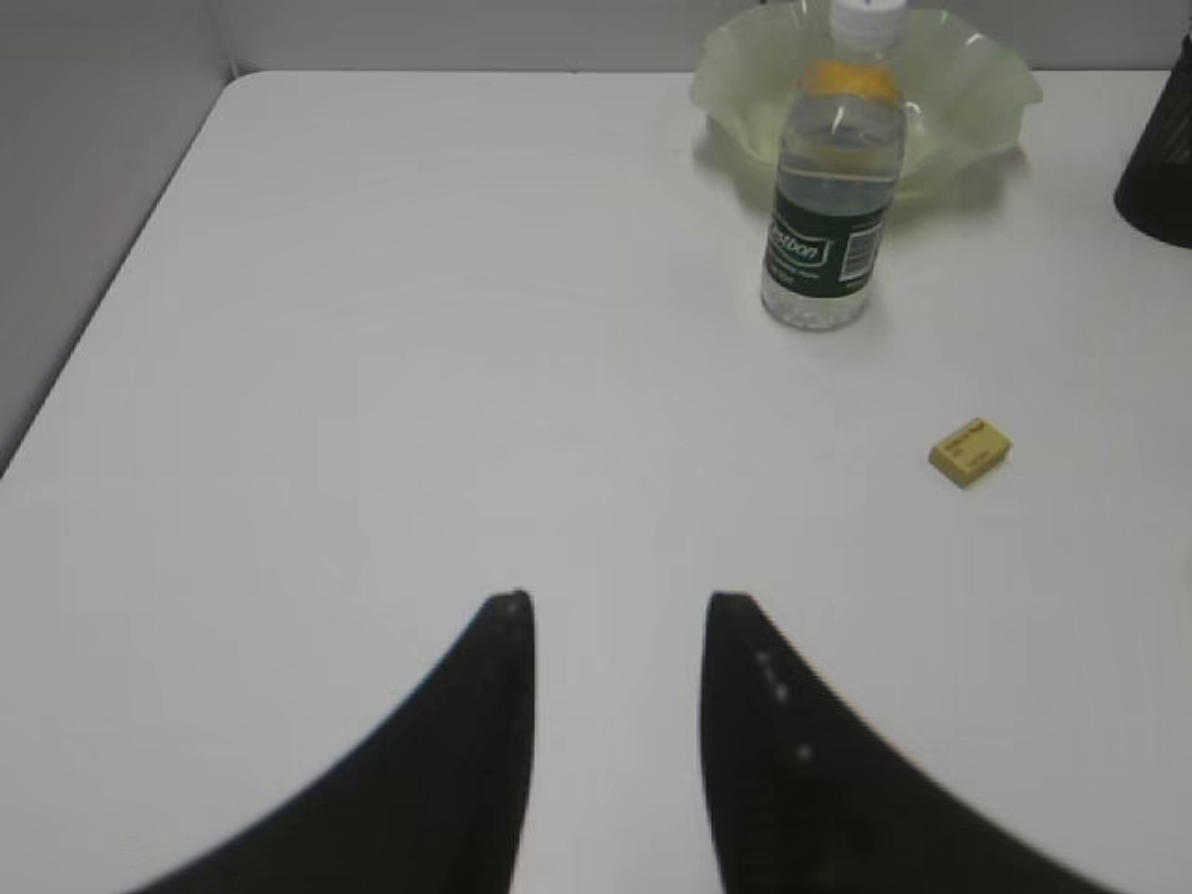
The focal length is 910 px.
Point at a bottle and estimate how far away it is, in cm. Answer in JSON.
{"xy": [846, 121], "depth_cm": 42.4}
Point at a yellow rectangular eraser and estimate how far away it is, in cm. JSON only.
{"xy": [971, 451], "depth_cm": 43.1}
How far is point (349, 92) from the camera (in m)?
0.674
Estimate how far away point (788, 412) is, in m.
0.462
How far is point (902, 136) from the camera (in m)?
0.435
